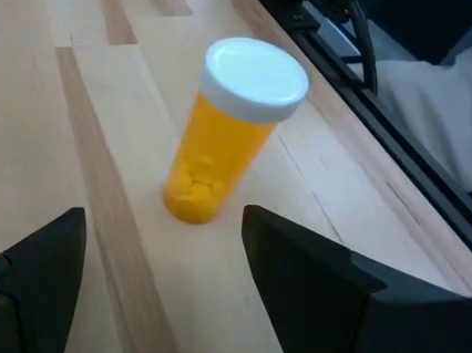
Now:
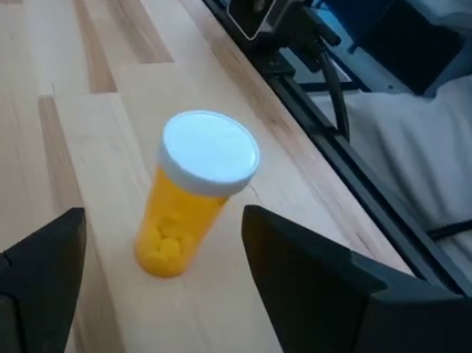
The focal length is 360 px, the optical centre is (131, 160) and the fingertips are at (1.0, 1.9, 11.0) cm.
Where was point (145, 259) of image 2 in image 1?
[175, 203]
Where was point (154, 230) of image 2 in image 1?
[185, 174]
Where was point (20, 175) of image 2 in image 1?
[42, 123]
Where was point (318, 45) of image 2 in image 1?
out of view
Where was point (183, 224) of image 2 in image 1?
[214, 167]
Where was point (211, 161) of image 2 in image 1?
[258, 84]
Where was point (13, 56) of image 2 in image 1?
[28, 8]
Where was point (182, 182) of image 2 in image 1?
[227, 105]
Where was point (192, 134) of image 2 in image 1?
[236, 59]
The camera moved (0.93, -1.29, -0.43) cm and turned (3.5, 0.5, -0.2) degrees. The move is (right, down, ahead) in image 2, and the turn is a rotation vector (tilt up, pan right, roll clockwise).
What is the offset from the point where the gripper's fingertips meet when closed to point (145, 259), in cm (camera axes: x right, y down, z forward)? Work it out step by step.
In image 1: (175, 203)
Lens distortion: small
With the camera's turn undone = (175, 203) rotated by (-3.5, -0.5, 0.2) degrees = (172, 226)
Disparity in y = 226 − 259 = -33 px
Pixels from centre = 226 − 160 = 66 px
Depth = (focal length × move down − pixels from centre × move ahead) ÷ disparity = (360 × (-1.29) − 66 × (-0.43)) ÷ (-33) = (-464.4 − (-28.38)) ÷ (-33) = -436.02 ÷ (-33) = 13.2 cm
Right of the camera = (x − centre x) × depth ÷ focal length = (145 − 131) × 13.2 ÷ 360 = 0.5 cm
Down from the camera = (y − centre y) × depth ÷ focal length = (259 − 160) × 13.2 ÷ 360 = 3.6 cm
Offset = (right, down, depth) − fingertips = (0.5, 3.6, 13.2) − (1.0, 1.9, 11.0) = (-0.5, 1.7, 2.2) cm
Between the fingers? no
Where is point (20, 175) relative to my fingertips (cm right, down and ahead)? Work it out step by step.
In image 1: (42, 123)
Lens distortion: small
With the camera's turn undone = (42, 123) rotated by (-3.5, -0.5, 0.2) degrees = (39, 145)
Disparity in y = 145 − 175 = -30 px
Pixels from centre = 145 − 160 = -15 px
Depth = (focal length × move down − pixels from centre × move ahead) ÷ disparity = (360 × (-1.29) − (-15) × (-0.43)) ÷ (-30) = (-464.4 − 6.45) ÷ (-30) = -470.85 ÷ (-30) = 15.7 cm
Right of the camera = (x − centre x) × depth ÷ focal length = (20 − 131) × 15.7 ÷ 360 = -4.8 cm
Down from the camera = (y − centre y) × depth ÷ focal length = (175 − 160) × 15.7 ÷ 360 = 0.7 cm
Offset = (right, down, depth) − fingertips = (-4.8, 0.7, 15.7) − (1.0, 1.9, 11.0) = (-5.8, -1.2, 4.7) cm
Between the fingers? no
